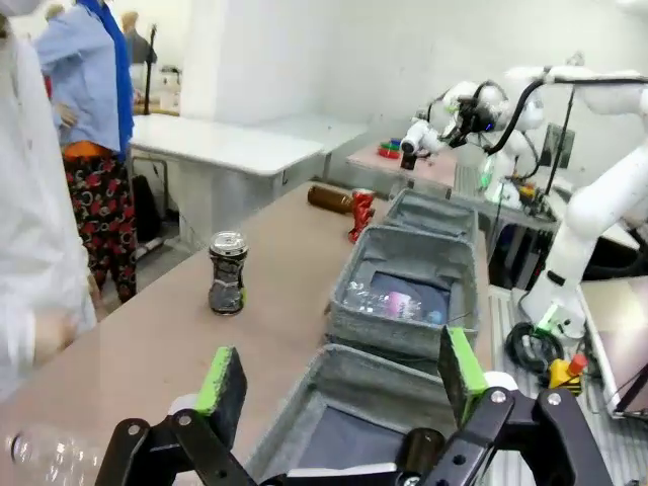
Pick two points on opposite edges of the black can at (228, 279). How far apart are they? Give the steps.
Actual span: about 13.2 cm
Edges: (228, 231), (228, 314)
Span in the image = 314 - 231 = 83 px
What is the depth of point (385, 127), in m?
3.33
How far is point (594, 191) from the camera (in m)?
0.68
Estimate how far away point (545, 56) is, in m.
2.51
